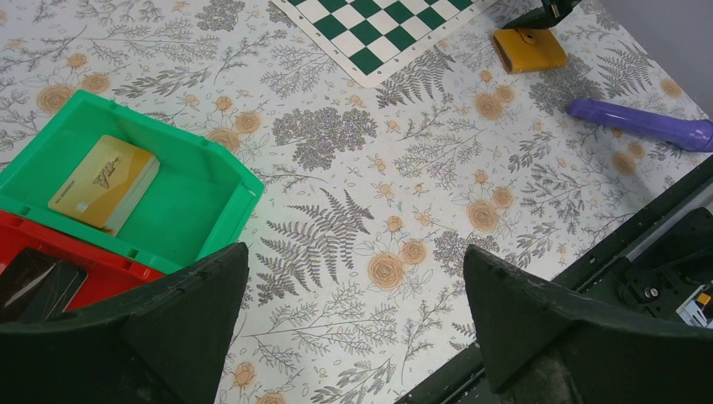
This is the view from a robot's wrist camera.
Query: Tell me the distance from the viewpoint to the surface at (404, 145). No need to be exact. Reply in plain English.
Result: The surface at (404, 145) has a depth from the camera of 46 cm.
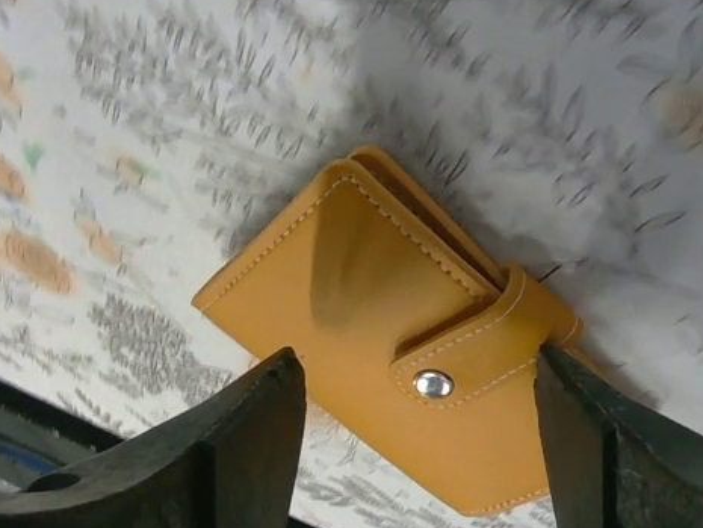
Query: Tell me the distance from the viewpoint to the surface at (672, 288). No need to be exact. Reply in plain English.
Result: The surface at (672, 288) has a depth from the camera of 13 cm.
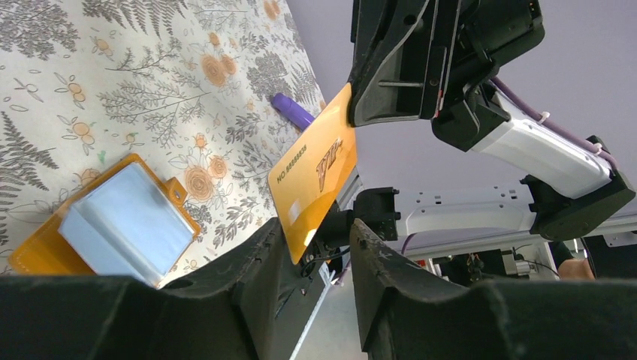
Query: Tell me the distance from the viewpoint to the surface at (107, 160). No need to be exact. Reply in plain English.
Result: The surface at (107, 160) has a depth from the camera of 28 cm.
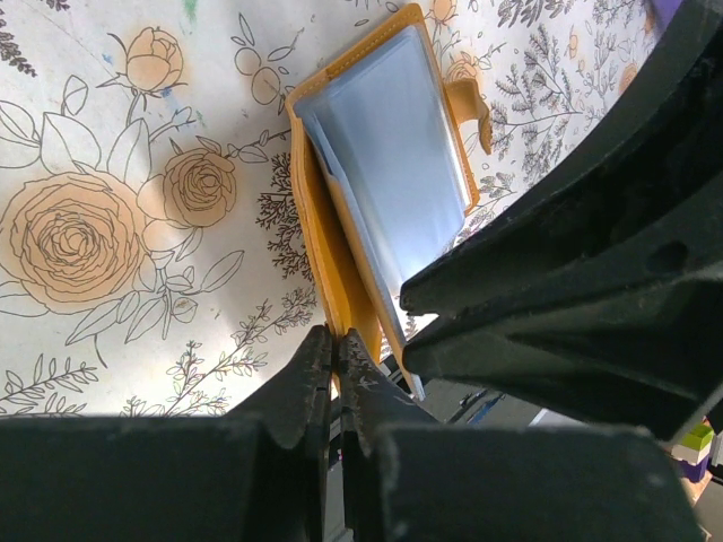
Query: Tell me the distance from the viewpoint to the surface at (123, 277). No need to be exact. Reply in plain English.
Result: The surface at (123, 277) has a depth from the camera of 15 cm.
